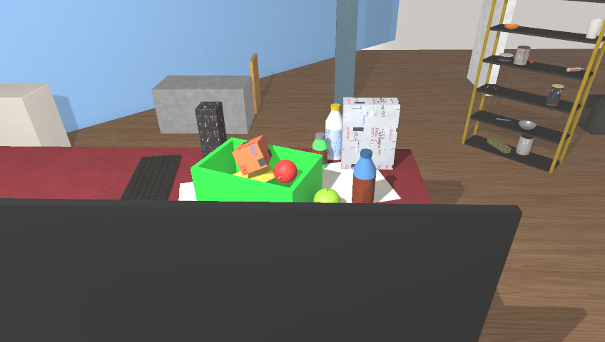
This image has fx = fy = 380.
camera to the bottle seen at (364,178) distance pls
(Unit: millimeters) 990 millimeters.
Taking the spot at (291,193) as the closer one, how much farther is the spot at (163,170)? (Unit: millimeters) 299 millimeters.
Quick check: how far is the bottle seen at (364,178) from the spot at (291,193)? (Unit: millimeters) 202 millimeters.
